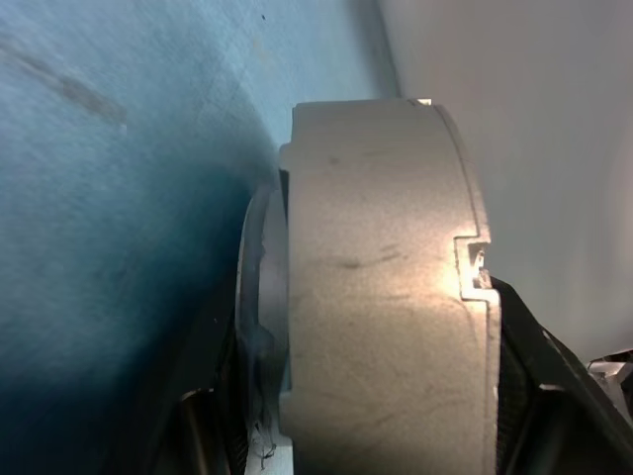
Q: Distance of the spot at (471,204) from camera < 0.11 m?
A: Yes.
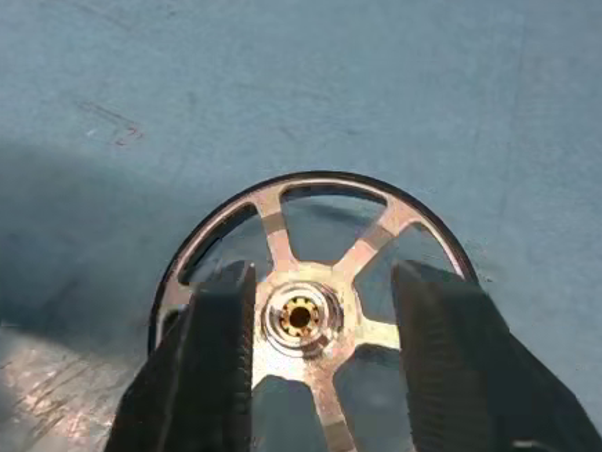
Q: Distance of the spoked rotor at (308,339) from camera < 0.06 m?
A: No.
